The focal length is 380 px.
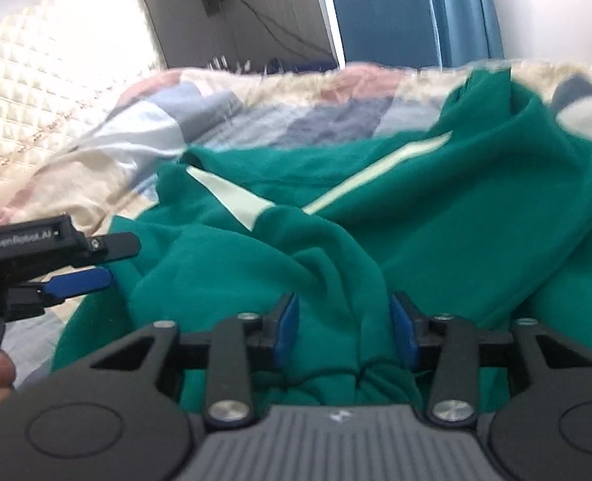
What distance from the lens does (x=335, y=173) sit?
13.82 inches

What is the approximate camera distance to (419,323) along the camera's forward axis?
0.097 metres

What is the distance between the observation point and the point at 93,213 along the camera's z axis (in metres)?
0.534

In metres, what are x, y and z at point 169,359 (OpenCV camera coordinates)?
(-0.029, 0.027, 0.079)

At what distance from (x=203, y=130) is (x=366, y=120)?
32.6cm

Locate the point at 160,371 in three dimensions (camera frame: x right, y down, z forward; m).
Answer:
(-0.028, 0.027, 0.071)

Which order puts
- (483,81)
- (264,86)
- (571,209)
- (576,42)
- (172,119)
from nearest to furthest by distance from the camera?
(571,209) < (483,81) < (172,119) < (264,86) < (576,42)

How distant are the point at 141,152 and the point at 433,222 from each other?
1.743ft

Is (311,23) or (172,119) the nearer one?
(172,119)

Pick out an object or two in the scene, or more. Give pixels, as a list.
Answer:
- quilted cream headboard (3, 98)

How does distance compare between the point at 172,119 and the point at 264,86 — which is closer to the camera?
the point at 172,119

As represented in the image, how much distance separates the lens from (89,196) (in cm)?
54.3

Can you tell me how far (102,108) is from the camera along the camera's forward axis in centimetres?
99.6

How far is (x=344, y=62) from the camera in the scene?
53.61 inches

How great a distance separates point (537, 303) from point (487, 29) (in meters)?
2.154

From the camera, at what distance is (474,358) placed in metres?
0.071

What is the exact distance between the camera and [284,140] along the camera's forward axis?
612 mm

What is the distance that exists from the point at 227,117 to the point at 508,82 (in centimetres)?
59.1
